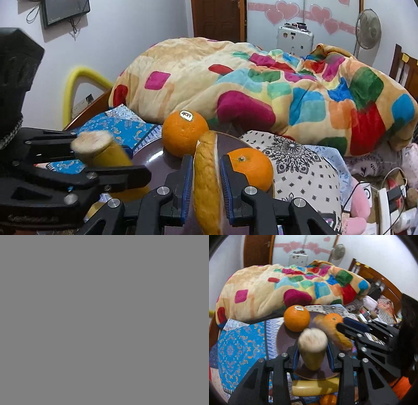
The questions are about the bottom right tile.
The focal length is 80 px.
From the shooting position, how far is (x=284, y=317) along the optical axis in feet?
0.605

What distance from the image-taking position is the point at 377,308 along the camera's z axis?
29.57 inches

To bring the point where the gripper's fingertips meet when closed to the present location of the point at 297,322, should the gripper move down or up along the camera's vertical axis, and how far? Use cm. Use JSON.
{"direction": "up", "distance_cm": 2.7}

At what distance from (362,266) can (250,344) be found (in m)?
1.701

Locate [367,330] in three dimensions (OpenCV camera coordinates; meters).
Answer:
(0.099, 0.021, 0.122)

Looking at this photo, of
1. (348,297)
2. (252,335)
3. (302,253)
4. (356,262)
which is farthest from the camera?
(302,253)

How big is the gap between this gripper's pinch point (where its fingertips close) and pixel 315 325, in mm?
101

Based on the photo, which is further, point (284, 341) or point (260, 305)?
point (260, 305)

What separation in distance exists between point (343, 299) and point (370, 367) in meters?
0.550

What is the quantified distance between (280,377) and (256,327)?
8.14 inches

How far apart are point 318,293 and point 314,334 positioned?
0.446 m

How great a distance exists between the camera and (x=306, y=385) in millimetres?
108

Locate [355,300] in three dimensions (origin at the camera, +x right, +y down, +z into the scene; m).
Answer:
(0.378, -0.168, 0.648)

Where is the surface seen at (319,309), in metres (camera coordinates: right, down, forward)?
(0.024, -0.042, 0.333)

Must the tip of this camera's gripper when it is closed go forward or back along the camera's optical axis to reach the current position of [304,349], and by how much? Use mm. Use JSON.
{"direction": "back", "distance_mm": 53}

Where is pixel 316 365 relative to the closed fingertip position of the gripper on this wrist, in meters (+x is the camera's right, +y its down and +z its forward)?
(0.004, 0.035, -0.023)

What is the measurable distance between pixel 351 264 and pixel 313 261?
903 mm

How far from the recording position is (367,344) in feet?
0.293

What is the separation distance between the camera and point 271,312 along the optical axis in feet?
1.149

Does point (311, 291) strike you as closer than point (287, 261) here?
Yes

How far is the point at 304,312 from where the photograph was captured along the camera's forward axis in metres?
0.191

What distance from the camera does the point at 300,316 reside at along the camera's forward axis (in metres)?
0.181

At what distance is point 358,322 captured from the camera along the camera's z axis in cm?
13.5

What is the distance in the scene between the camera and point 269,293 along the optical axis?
0.361 meters

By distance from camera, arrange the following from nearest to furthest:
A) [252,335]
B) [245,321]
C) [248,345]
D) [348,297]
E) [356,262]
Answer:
[248,345], [252,335], [245,321], [348,297], [356,262]

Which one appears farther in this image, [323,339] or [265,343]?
[265,343]

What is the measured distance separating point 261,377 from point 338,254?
1.891 metres
